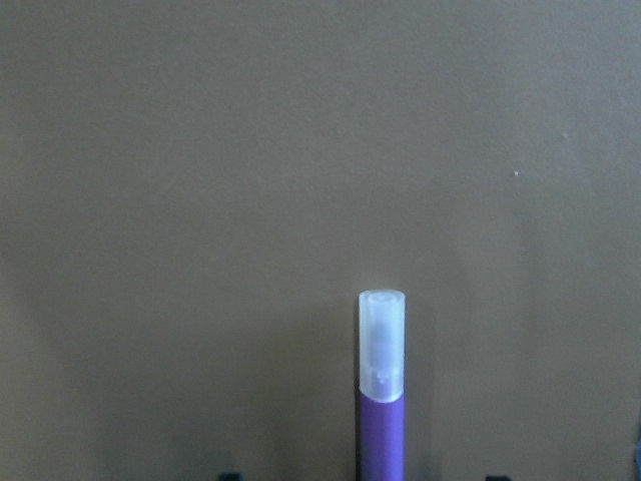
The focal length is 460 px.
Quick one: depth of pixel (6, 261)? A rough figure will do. 6 inches
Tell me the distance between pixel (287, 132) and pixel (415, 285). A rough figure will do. 3 inches
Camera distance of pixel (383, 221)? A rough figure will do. 6 inches
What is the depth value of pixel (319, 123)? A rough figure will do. 6 inches
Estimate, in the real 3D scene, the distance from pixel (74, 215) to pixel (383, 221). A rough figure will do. 4 inches
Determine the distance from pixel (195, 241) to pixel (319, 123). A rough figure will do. 2 inches
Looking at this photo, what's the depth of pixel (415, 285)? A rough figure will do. 7 inches
